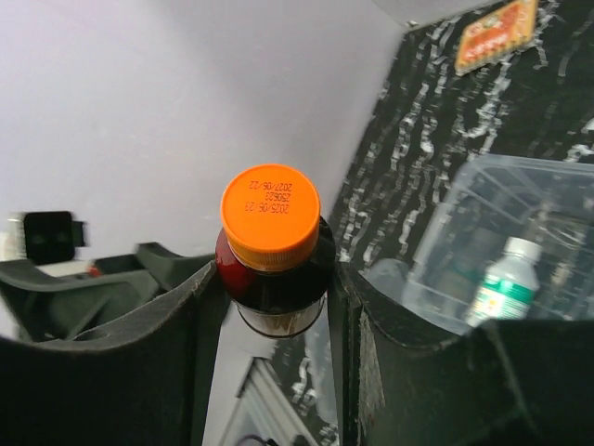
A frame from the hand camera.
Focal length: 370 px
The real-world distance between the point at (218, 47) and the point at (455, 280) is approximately 20 inches.
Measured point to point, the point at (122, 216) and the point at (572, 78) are 25 inches apart.
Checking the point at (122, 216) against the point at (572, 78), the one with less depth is the point at (572, 78).
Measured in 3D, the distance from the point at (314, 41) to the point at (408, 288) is 20 inches.
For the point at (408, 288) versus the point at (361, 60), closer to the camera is the point at (408, 288).
